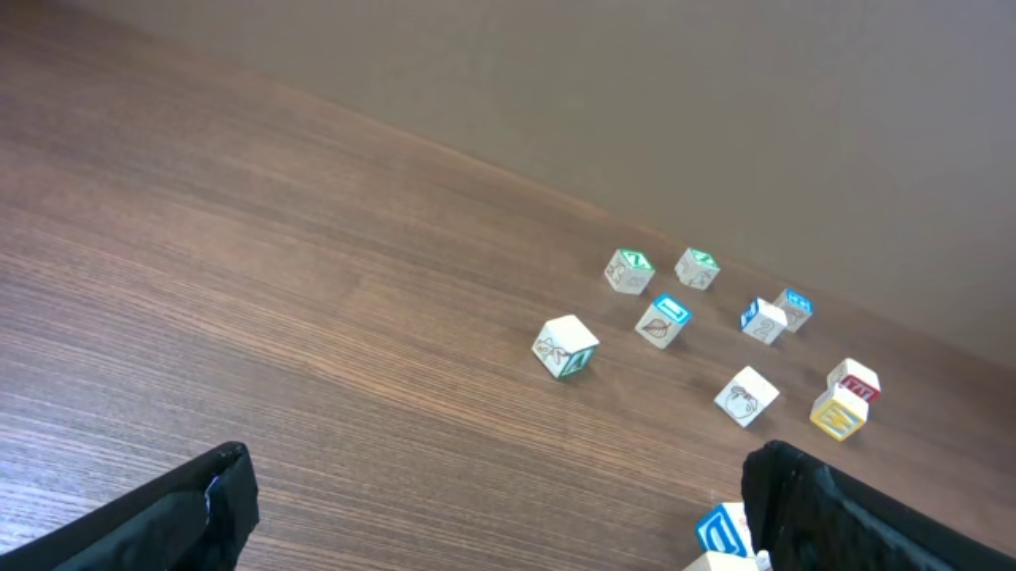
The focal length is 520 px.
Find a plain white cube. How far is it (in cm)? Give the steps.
Location: (750, 394)
Endpoints: (729, 414), (764, 379)
Apparent size = √((764 − 729)² + (414 − 379)²) = 49 px
Real size ≈ 3.8 cm
Distance = focal length × real size ÷ apparent size = 520 × 3.8 ÷ 49 = 40.3 cm
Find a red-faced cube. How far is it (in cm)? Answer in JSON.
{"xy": [851, 375], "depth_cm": 46.8}
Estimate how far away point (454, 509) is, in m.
0.262
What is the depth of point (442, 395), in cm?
31.6
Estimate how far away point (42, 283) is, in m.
0.275
